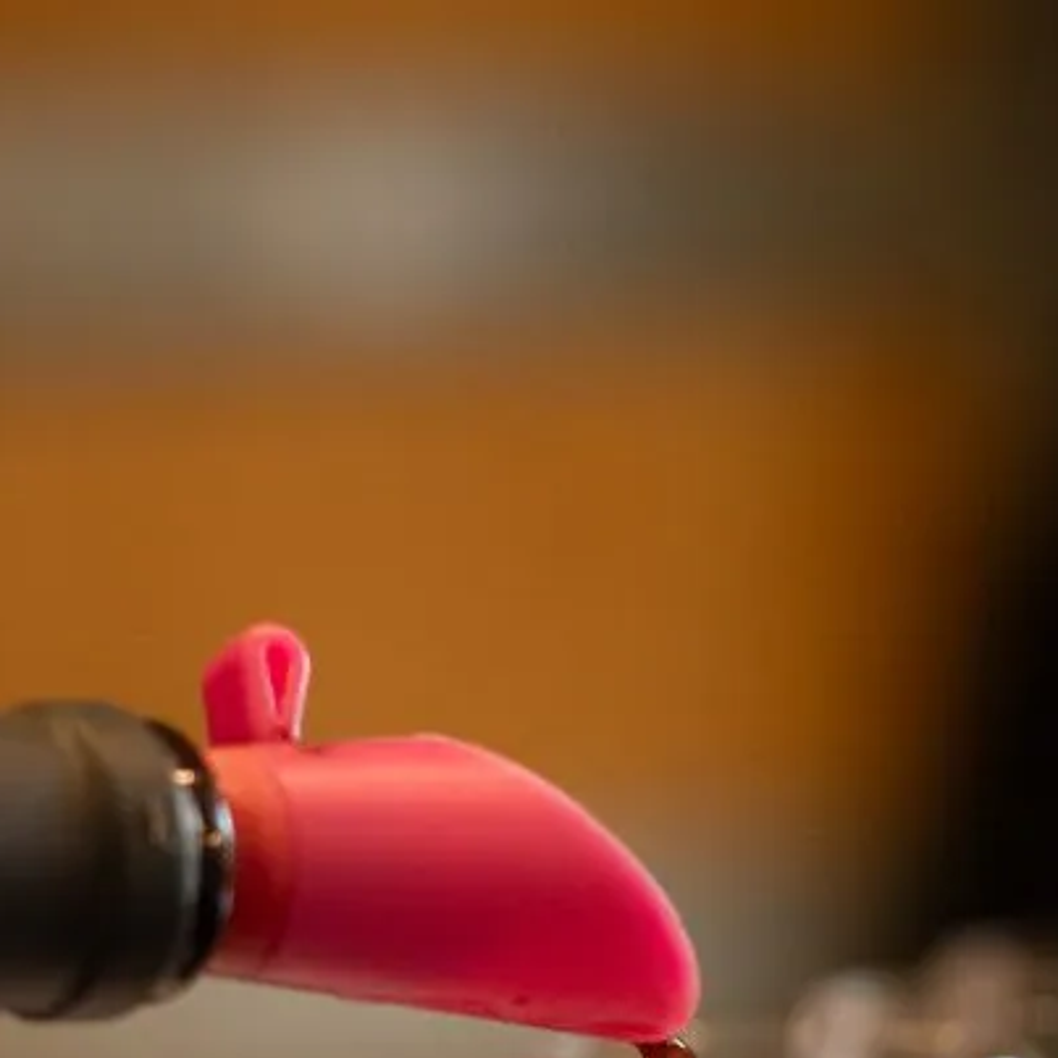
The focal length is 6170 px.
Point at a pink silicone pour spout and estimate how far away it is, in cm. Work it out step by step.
Pixel: (429, 872)
Endpoints: (213, 760), (694, 1012)
Size in the image = sqrt((694 - 213)**2 + (1012 - 760)**2) = 543 px
Physical size ~ 4.8 cm
Distance = focal length * physical size / size in the image = 6170 * 4.8 / 543 = 54.5 cm
